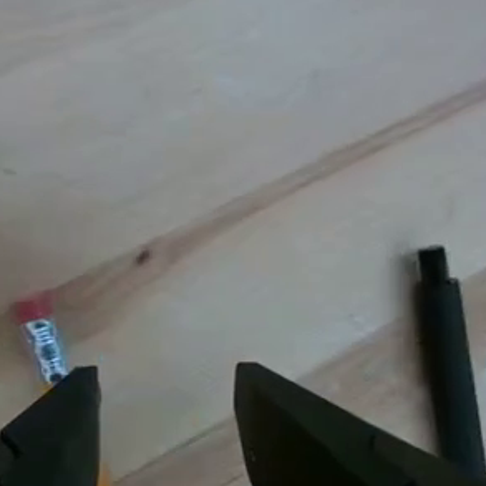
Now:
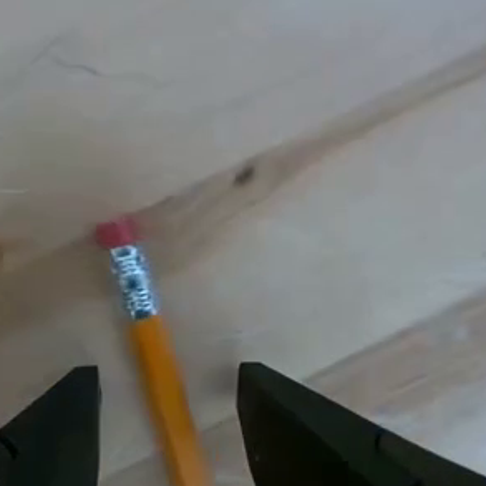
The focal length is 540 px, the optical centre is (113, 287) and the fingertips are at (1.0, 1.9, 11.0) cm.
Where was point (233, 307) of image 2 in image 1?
[135, 367]
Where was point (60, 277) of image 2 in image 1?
out of view
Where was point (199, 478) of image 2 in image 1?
out of view
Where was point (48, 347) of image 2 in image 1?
out of view
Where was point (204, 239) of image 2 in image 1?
[108, 312]
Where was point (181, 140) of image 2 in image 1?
[88, 231]
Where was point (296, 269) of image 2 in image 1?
[188, 333]
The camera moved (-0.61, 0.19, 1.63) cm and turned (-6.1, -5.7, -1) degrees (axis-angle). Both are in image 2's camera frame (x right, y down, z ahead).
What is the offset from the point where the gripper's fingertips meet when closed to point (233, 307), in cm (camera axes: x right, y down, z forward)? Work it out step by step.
In image 1: (135, 367)
Lens distortion: small
Corrected for the turn = (135, 367) rotated by (6.1, 5.7, 1) degrees = (188, 310)
Parallax in x = 188 - 233 = -45 px
Pixels from centre = 188 - 113 = 75 px
Depth = (focal length * move right - pixels from centre * move ahead) / parallax = (540 * (-0.61) - 75 * 1.63) / (-45) = (-329.4 - 122.25) / (-45) = -451.65 / (-45) = 10.0 cm
Right of the camera = (x - centre x) * depth / focal length = (233 - 113) * 10.0 / 540 = 2.2 cm
Down from the camera = (y - centre y) * depth / focal length = (307 - 287) * 10.0 / 540 = 0.4 cm
Offset = (right, down, depth) - fingertips = (2.2, 0.4, 10.0) - (1.0, 1.9, 11.0) = (1.2, -1.5, -1.0) cm
If I closed now, would that point be between the fingertips? maybe
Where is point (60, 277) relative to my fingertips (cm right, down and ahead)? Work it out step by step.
In image 1: out of view, so can't triangulate
Estimated depth ~ 10.2 cm
Right of the camera = (x - centre x) * depth / focal length = (60 - 113) * 10.2 / 540 = -1.0 cm
Down from the camera = (y - centre y) * depth / focal length = (277 - 287) * 10.2 / 540 = -0.2 cm
Offset = (right, down, depth) - fingertips = (-1.0, -0.2, 10.2) - (1.0, 1.9, 11.0) = (-2.0, -2.1, -0.8) cm
If I closed now, would that point be between the fingertips? no
